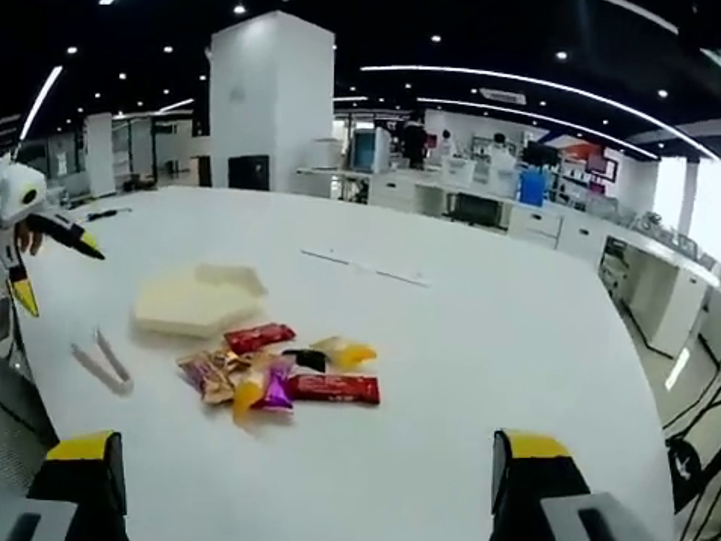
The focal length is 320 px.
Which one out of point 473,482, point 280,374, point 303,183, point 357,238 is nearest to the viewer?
point 473,482

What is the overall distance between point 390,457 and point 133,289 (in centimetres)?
51.7

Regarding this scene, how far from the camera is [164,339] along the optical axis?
14.17 inches

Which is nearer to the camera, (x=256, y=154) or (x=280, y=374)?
(x=280, y=374)

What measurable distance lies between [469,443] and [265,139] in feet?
10.789

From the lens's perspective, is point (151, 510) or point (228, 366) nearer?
point (151, 510)

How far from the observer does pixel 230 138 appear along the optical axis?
3153 millimetres

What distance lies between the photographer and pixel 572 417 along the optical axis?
0.290m

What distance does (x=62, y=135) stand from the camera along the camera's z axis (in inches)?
154.00

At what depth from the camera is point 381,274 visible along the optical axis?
63.0 cm

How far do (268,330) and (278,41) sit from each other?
3.314 m

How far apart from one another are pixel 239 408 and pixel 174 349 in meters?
0.146

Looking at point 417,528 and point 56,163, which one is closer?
point 417,528

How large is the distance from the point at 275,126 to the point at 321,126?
787mm

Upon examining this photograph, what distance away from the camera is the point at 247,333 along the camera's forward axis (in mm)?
375

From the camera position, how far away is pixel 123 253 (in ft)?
2.126

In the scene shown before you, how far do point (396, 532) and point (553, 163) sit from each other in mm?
6046

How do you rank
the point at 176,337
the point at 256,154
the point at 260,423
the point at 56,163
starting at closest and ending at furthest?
the point at 260,423 → the point at 176,337 → the point at 256,154 → the point at 56,163

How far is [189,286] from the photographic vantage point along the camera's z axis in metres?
0.497

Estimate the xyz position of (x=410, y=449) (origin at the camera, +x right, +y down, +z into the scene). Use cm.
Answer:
(5.0, 15.9, 25.5)

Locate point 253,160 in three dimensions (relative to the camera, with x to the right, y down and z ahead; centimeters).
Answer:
(-100.6, -108.9, 287.1)

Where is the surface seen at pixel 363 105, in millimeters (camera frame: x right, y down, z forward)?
(186, -3646, 6405)

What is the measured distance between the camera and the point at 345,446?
25.3cm
